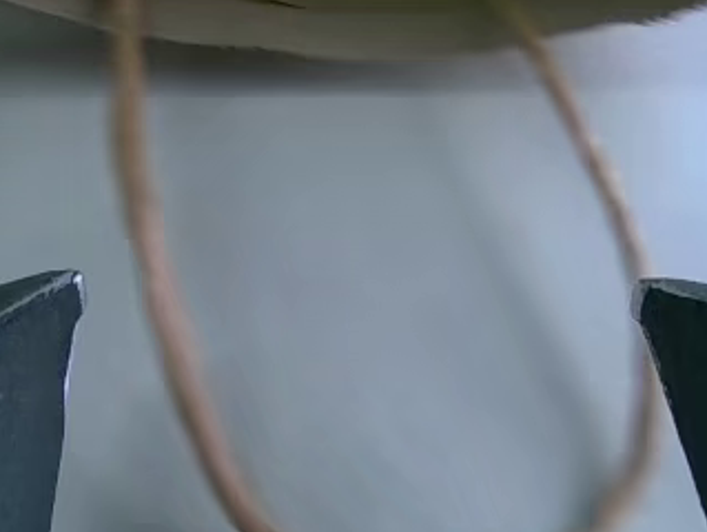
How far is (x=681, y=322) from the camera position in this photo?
99 millimetres

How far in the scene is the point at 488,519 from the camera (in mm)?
128

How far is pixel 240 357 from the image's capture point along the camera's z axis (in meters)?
0.139

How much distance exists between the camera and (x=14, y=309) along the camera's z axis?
0.081 m

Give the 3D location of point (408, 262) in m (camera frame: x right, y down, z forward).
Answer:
(0.010, -0.001, 0.158)

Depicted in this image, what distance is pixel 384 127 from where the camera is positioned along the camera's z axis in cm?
17.6

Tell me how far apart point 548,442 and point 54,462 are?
7.7 centimetres

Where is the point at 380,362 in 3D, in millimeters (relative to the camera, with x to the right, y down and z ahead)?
(4, 15, 144)

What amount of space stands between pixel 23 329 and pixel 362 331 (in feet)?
0.240

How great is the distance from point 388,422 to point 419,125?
0.067 m

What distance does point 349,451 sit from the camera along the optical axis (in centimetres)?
13.2

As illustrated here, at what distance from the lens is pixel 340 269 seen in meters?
0.155

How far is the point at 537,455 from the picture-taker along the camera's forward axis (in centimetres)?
13.5

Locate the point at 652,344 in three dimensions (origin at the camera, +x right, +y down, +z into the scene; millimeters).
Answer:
(35, 9, 106)

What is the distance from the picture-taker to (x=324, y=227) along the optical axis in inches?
6.28
